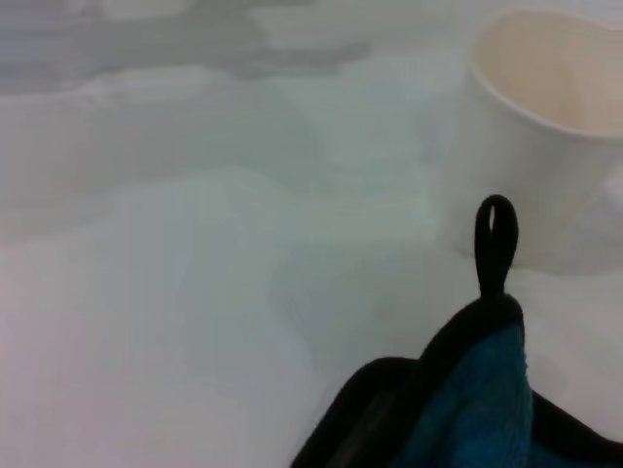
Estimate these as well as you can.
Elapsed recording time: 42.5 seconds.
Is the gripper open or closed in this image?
This cannot be determined, as no gripper fingers are clearly visible.
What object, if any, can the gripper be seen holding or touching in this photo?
None that is visible
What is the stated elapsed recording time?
42.5 seconds
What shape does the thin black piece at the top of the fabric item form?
A narrow loop
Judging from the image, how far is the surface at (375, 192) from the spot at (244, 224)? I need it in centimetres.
6.4
